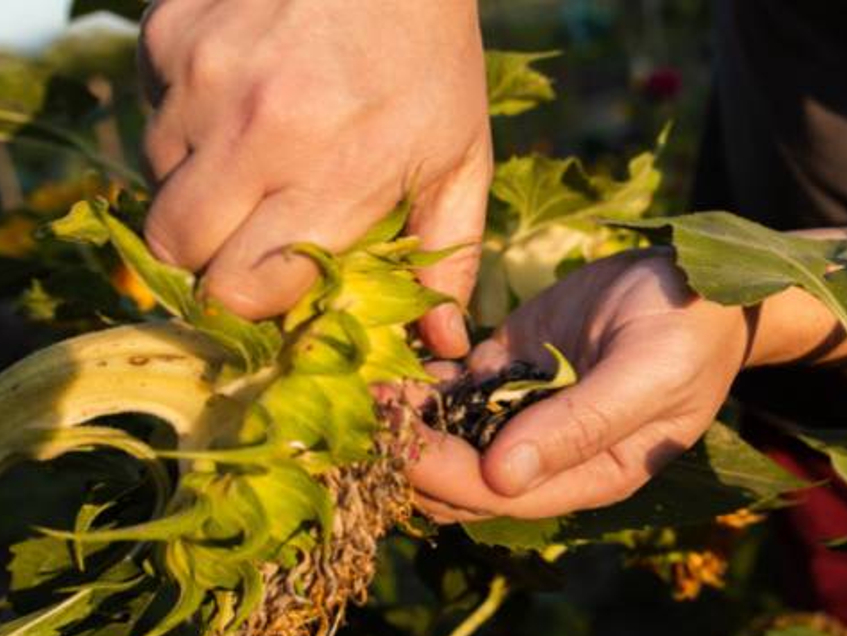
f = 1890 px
what's the real distance the pile of black seeds located at (477, 405) to the large green leaf located at (663, 498)

About 86 millimetres

